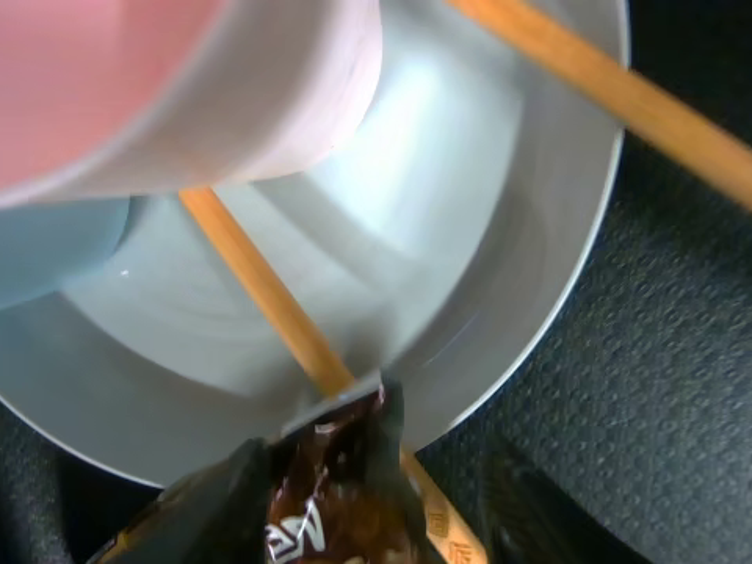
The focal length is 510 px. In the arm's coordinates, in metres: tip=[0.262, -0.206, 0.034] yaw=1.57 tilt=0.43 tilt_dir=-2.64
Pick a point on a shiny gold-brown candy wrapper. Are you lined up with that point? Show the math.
Shiny gold-brown candy wrapper: pixel (332, 494)
Spot straight below the gripper: (380, 454)
Error right in the picture ≈ -0.008 m
Error up in the picture ≈ -0.007 m
Picture right, in the arm's axes = (cos(yaw), sin(yaw)) = (cos(1.57), sin(1.57)) = (0.001, 1.000)
Picture up, in the arm's axes = (-sin(yaw), cos(yaw)) = (-1.000, 0.001)
Move = error right × picture right + error up × picture up = -0.008 × (0.001, 1.000) + (-0.007) × (-1.000, 0.001) = (0.007, -0.008) m
Goal = tip + move = (0.262, -0.206) + (0.007, -0.008) = (0.269, -0.214) m
Length of the move = √(0.007² + (-0.008)²) = 0.011 m
Lined up (within 0.02 m)? 0.011 < 0.02, so yes
